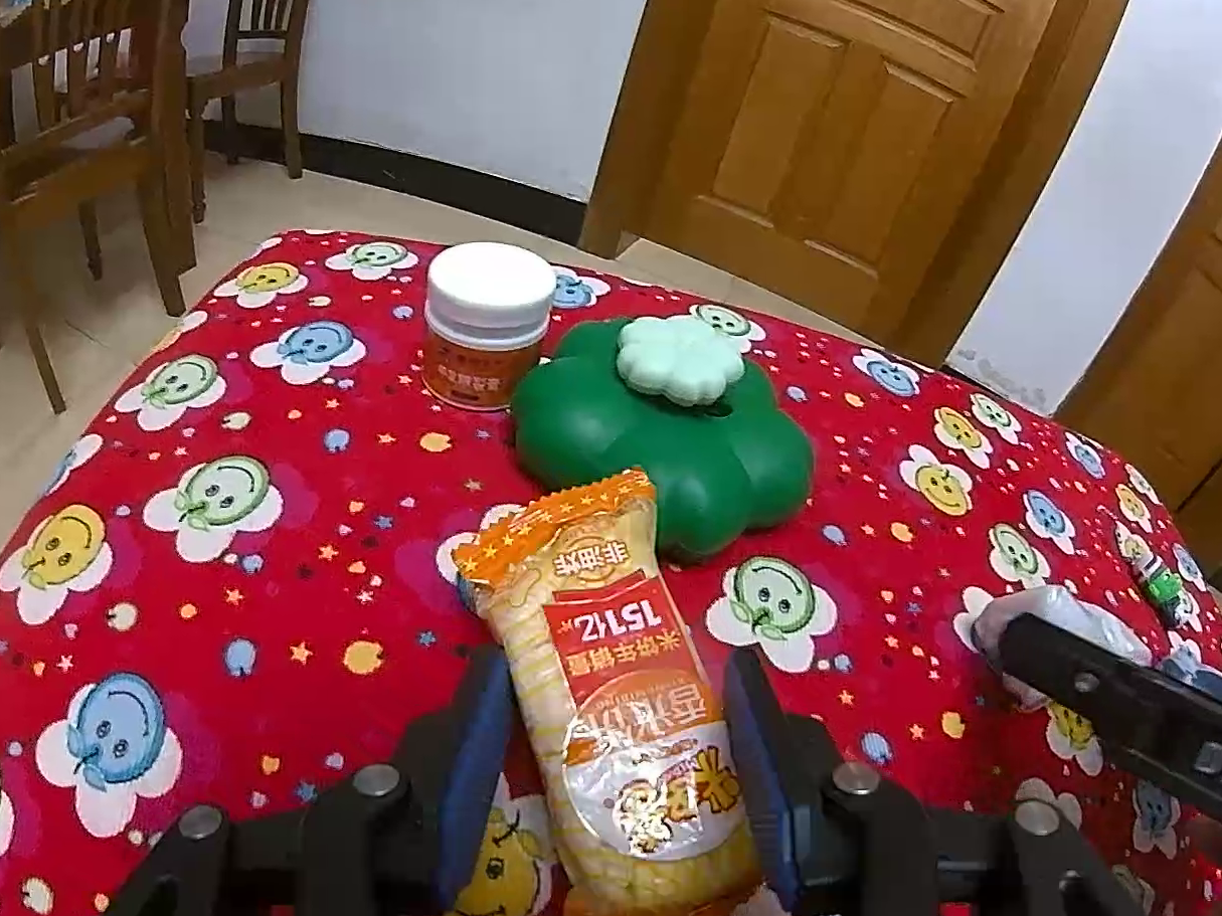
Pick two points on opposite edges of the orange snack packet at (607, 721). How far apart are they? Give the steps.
Actual size ~ 3.5 cm
Opposite edges: (531, 743), (714, 691)
Size in pixels = sqrt((714 - 531)**2 + (743 - 691)**2) = 190 px
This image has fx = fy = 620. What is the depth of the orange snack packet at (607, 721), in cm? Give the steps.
Depth = focal length * actual size / size in pixels = 620 * 3.5 / 190 = 11.4 cm
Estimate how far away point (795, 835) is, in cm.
7.0
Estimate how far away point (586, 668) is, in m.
0.11
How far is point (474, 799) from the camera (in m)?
0.08
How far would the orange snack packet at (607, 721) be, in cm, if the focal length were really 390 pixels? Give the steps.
Depth = focal length * actual size / size in pixels = 390 * 3.5 / 190 = 7.2 cm
